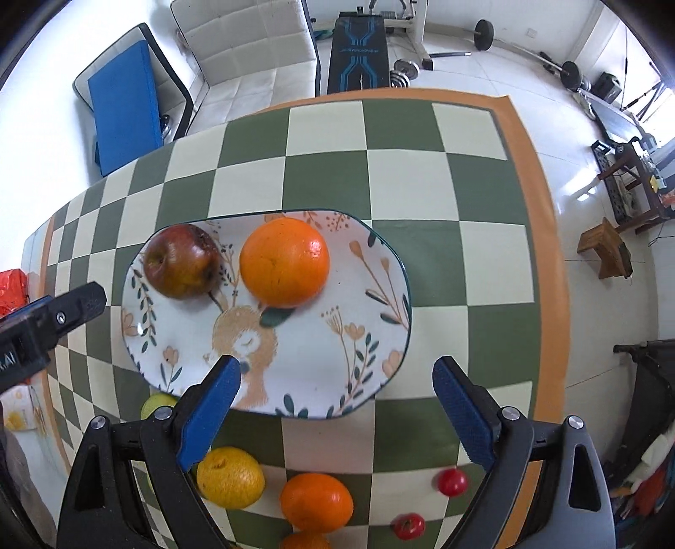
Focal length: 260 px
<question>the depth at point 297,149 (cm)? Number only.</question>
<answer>23.1</answer>
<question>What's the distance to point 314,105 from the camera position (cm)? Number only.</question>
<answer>23.7</answer>
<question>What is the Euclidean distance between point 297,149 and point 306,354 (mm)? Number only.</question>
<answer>193</answer>
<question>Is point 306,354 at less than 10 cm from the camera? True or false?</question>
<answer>False.</answer>
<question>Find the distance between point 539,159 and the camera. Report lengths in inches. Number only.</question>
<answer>7.9</answer>
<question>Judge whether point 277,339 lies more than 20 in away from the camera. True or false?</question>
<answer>False.</answer>
